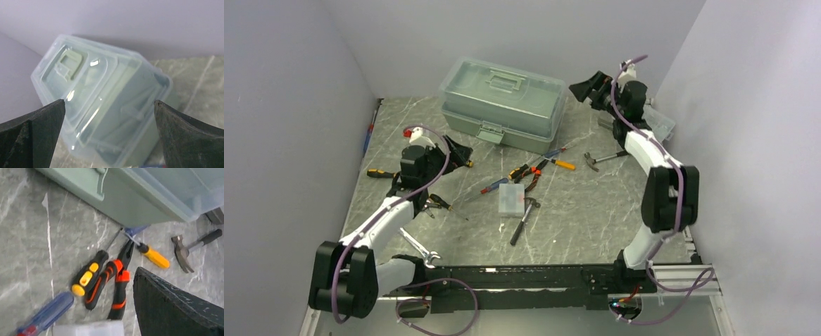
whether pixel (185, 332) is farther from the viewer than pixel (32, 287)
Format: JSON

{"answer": false}

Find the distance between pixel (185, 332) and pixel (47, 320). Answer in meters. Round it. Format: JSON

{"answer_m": 0.24}

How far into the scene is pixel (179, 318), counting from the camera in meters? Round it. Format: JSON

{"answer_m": 0.10}

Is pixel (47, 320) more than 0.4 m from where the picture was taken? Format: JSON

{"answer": false}

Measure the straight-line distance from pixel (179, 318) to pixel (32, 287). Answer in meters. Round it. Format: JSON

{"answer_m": 0.25}

